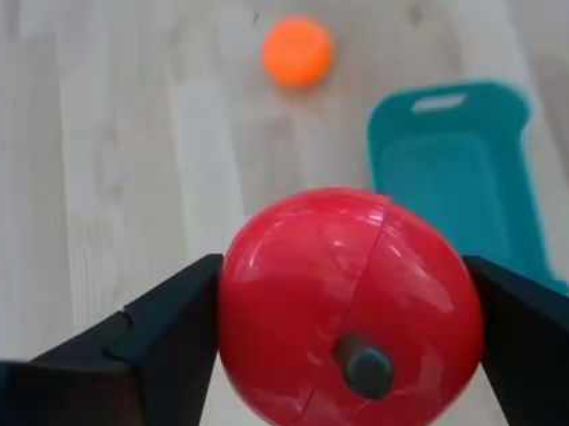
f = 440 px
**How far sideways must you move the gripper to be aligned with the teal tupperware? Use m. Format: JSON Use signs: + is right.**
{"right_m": 0.084}

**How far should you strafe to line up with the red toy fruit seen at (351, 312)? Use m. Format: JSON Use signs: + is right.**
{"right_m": -0.003}

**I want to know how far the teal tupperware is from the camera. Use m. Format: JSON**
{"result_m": 0.312}

